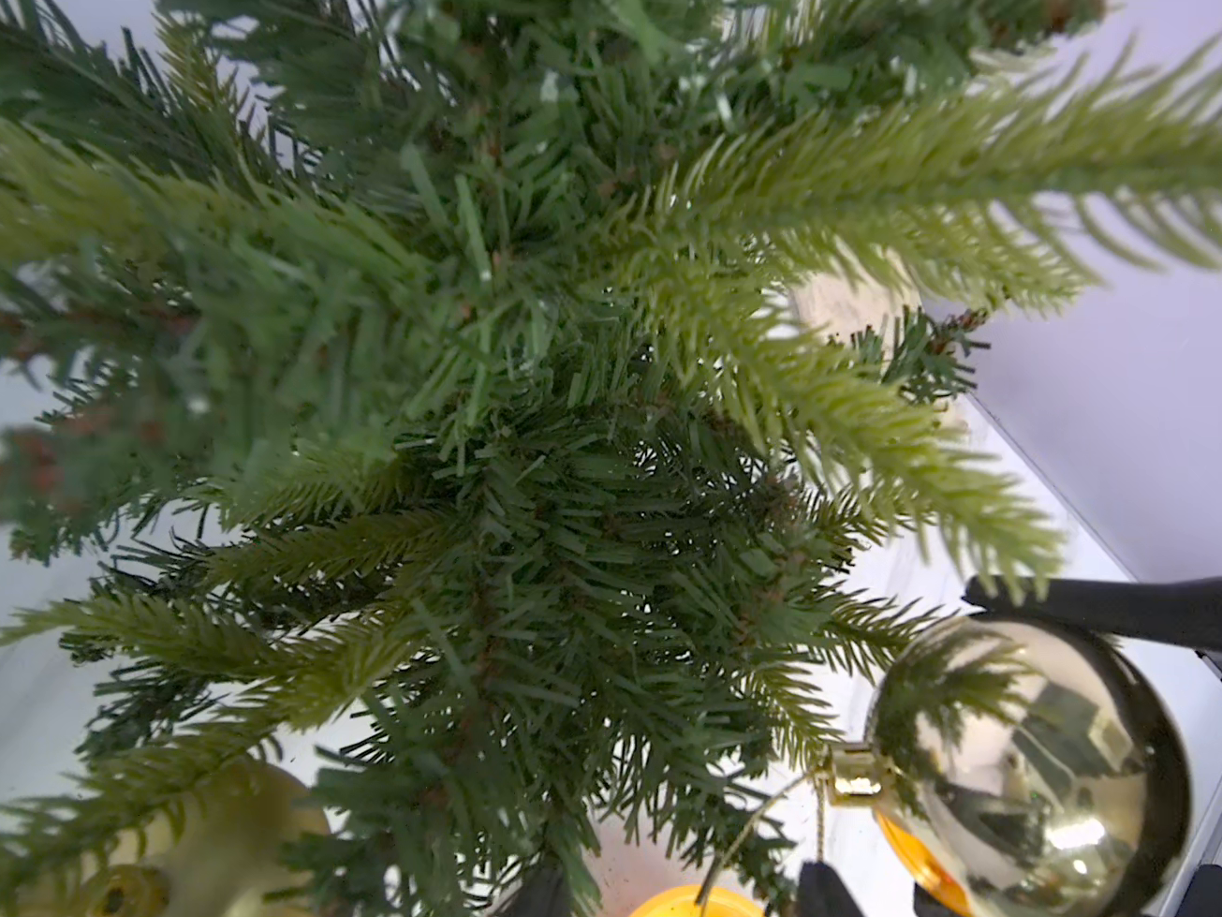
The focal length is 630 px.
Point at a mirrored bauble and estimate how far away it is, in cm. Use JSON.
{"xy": [1034, 776], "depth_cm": 10.9}
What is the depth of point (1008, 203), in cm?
7.7
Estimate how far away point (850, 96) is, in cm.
9.0
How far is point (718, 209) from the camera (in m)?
0.099
